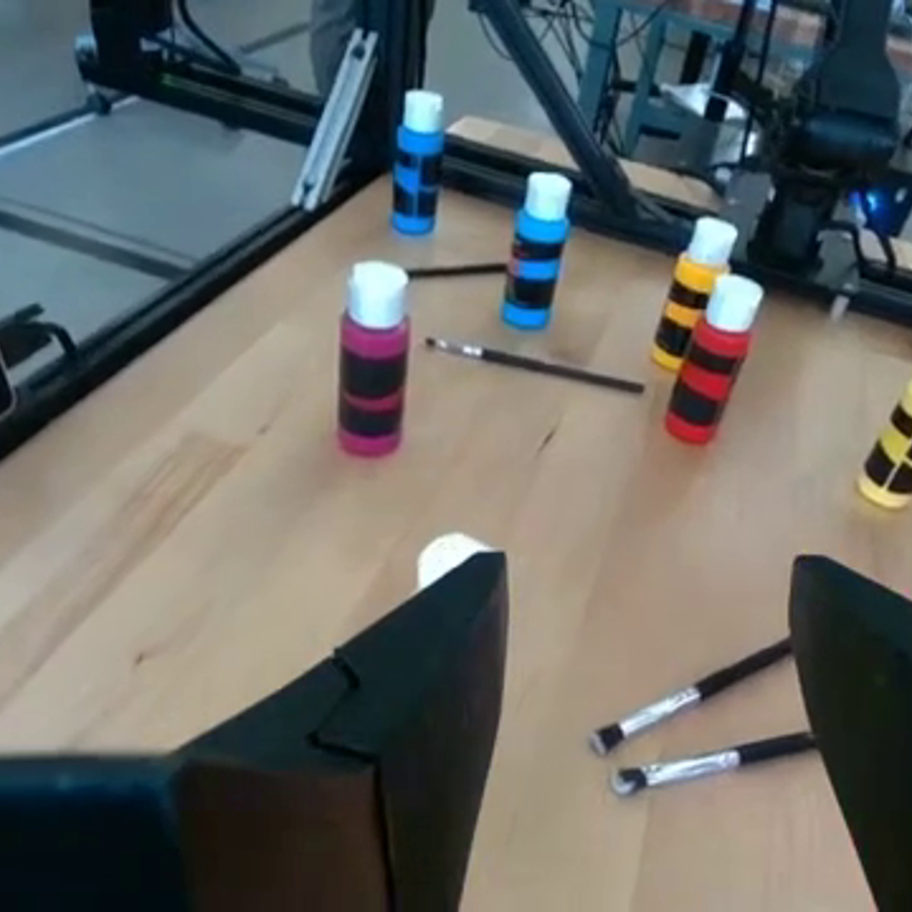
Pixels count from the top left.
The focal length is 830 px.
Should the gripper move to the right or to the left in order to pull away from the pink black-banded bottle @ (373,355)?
right
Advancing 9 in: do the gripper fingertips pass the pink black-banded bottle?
No
